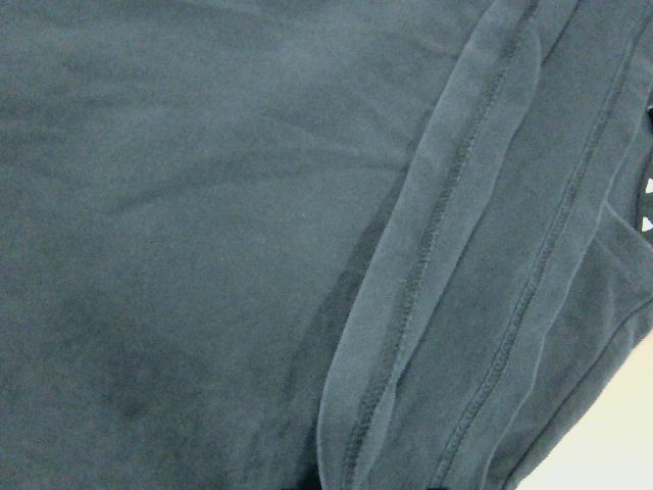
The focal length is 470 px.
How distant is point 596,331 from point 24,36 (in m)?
0.26

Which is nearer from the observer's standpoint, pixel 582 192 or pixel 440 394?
pixel 440 394

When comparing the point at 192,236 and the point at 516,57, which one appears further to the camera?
the point at 516,57

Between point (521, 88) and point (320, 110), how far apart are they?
92 mm

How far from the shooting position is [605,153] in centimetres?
22.3

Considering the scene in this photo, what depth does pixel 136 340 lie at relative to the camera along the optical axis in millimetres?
158

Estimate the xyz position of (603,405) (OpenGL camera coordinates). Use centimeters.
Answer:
(13.0, -7.6, -22.1)

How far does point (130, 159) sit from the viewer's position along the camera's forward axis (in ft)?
0.55

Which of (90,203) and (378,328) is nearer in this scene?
(90,203)

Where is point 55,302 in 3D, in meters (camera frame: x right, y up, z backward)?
(-0.088, -0.019, -0.152)

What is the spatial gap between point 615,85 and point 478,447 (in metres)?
0.18

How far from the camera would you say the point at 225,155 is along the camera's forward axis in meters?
0.18

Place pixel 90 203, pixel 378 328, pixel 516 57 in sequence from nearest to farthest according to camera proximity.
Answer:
pixel 90 203 < pixel 378 328 < pixel 516 57

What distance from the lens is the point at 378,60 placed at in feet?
0.65

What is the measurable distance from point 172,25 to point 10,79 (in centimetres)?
5.9

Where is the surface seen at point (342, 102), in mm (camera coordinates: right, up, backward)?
(6, 58, -193)

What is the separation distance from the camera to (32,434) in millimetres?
145

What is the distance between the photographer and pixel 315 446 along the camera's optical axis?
6.74 inches

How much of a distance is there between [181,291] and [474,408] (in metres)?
0.12

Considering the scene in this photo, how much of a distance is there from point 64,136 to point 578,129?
0.22 m

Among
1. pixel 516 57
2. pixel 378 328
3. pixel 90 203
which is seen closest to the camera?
pixel 90 203

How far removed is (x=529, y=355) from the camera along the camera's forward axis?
0.658 ft

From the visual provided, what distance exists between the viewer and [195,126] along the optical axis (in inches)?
6.95
